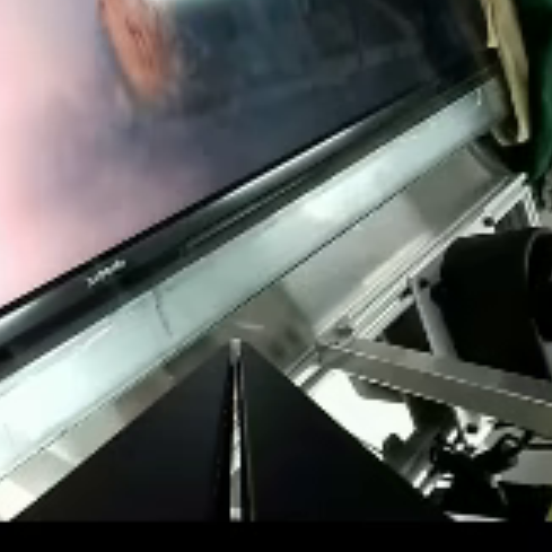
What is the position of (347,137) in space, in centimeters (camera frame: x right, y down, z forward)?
(5.4, -10.6, 61.9)

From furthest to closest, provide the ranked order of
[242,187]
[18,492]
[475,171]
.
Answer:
[475,171], [242,187], [18,492]

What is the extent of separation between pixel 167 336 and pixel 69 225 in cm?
8.6

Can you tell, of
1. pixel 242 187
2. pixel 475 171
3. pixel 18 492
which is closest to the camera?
pixel 18 492

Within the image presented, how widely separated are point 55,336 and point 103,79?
14.6 centimetres

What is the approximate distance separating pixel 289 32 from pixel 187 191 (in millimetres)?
161

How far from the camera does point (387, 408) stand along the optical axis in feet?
1.989

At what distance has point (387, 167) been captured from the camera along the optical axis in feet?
2.119

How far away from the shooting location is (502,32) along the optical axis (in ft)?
2.603

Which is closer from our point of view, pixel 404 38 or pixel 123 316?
pixel 123 316

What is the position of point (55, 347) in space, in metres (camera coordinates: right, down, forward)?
(-0.110, 0.036, 0.405)

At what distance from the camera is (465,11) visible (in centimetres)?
77.6

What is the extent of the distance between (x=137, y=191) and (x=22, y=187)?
77 millimetres

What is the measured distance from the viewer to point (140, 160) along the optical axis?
1.531ft

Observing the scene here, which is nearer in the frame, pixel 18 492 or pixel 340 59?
pixel 18 492

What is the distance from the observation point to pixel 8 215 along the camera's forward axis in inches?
15.54

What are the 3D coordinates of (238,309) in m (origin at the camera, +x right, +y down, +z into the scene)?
(-0.023, 0.021, 0.505)

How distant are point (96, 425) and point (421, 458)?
29.5 centimetres

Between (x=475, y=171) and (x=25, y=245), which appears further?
(x=475, y=171)

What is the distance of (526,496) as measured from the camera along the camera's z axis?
72.3cm

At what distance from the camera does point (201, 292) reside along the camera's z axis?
0.481m

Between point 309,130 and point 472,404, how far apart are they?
24.8cm

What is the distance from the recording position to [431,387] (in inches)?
17.80
